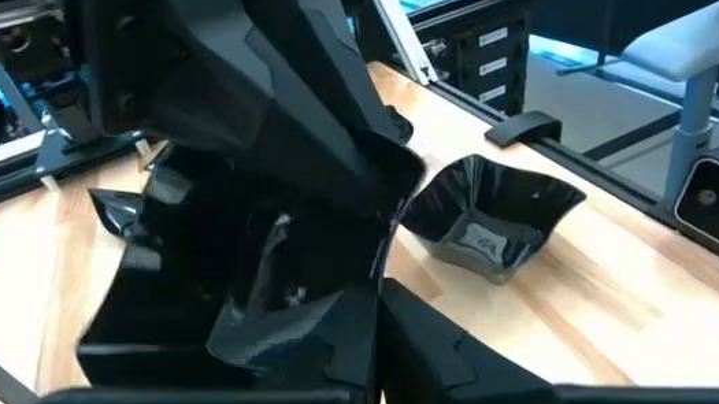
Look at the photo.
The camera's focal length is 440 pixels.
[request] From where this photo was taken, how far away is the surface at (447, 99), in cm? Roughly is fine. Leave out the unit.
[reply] 47
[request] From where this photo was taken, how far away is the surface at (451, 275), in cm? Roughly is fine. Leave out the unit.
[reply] 28
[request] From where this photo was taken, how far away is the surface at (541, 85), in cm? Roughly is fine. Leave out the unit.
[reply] 221
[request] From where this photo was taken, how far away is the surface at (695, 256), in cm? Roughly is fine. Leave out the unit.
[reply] 26
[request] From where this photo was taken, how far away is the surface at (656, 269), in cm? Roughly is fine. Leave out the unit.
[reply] 26
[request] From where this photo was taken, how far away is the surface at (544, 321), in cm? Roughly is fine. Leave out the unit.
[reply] 24
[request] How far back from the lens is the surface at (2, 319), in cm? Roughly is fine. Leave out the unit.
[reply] 32
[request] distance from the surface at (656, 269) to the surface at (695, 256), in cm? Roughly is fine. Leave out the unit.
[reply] 2
